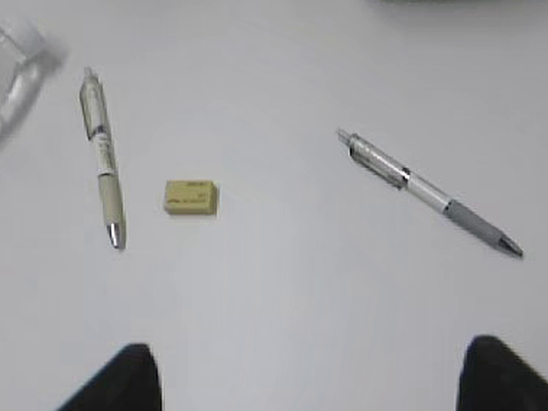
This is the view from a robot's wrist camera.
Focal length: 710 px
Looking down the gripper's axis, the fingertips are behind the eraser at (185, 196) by 34.8 centimeters.
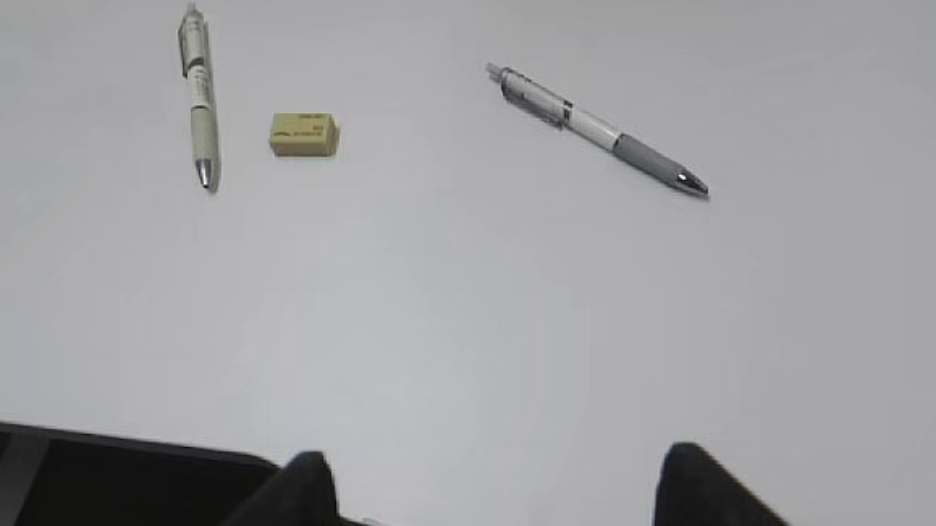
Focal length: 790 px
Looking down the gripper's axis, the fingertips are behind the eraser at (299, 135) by 34.0 centimeters.
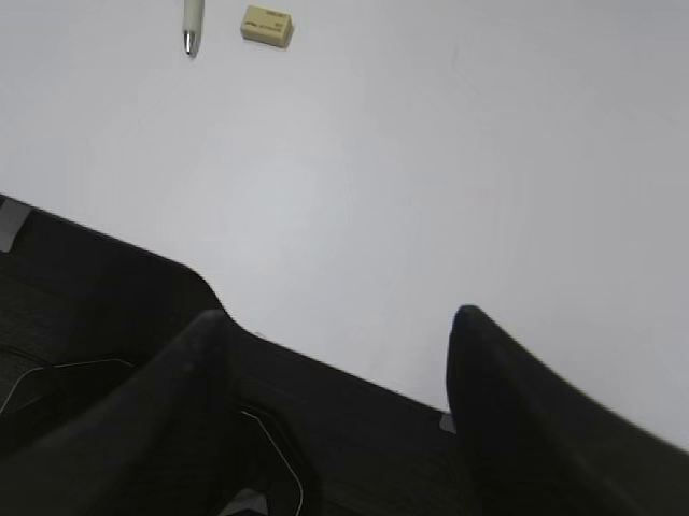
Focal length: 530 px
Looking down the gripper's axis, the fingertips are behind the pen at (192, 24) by 31.1 centimeters.
